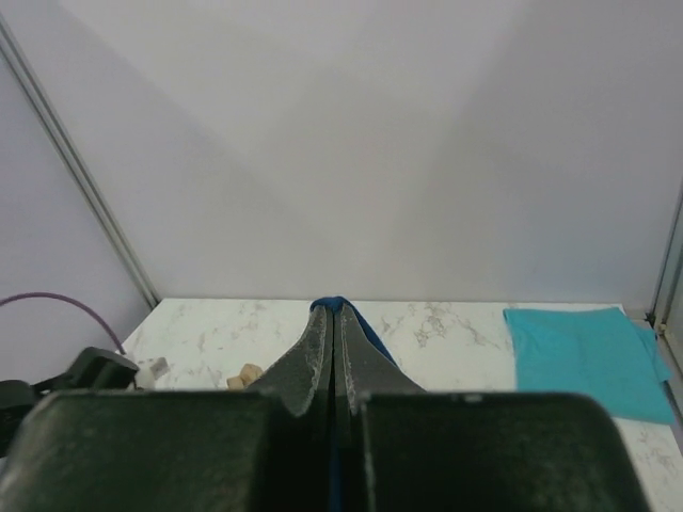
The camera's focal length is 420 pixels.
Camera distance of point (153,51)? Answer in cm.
Its depth is about 75.8 cm.
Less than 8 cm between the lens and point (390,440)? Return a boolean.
True
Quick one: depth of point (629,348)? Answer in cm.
Its depth is about 67.3 cm.
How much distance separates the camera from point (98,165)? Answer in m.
The camera is 0.951 m from point (98,165).
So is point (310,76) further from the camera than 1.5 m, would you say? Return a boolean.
False
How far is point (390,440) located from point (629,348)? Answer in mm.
approx 806 mm
